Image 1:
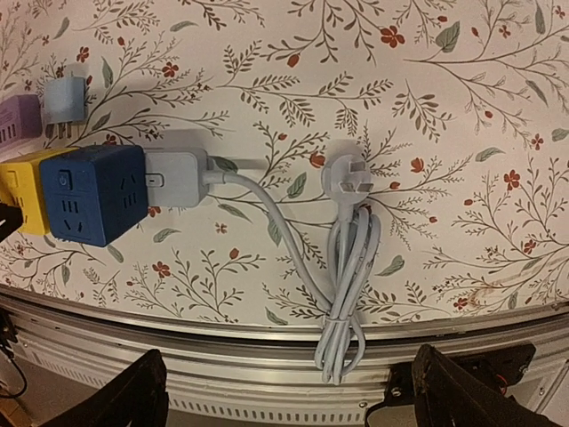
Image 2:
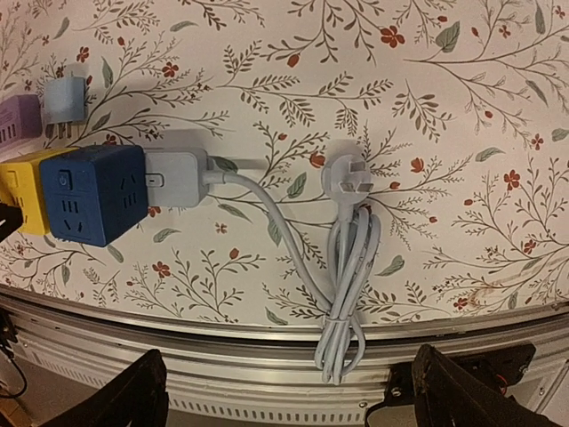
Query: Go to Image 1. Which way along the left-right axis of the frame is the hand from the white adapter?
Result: right
